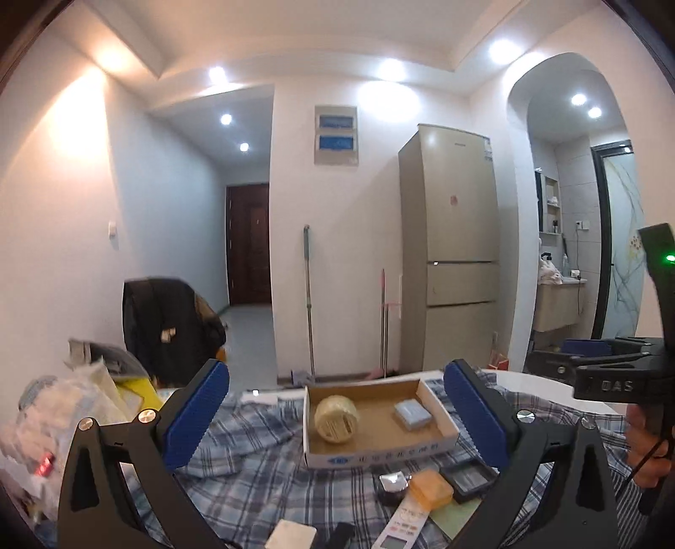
Need the farther of the spot at <416, 303> and the spot at <389, 264> from the camera.
1. the spot at <416, 303>
2. the spot at <389, 264>
Answer: 2
Where along the depth axis is the spot at <501, 321>, counting from the camera?
1. 96 cm
2. 168 cm
Answer: 2
Tell me the distance between the camera and the spot at <368, 127>.
1. 238 cm
2. 169 cm
Answer: 2
Work out how far the spot at <503, 169> is from the camera's viewpoint.
1. 151 cm
2. 95 cm
Answer: 1
I'd like the distance from the camera to the spot at <452, 300>.
1. 141 cm
2. 29 cm
3. 49 cm
4. 83 cm
Answer: 1
What's the range from the camera to the spot at <475, 308>?
1. 545 cm
2. 143 cm
3. 73 cm
4. 279 cm
Answer: 2
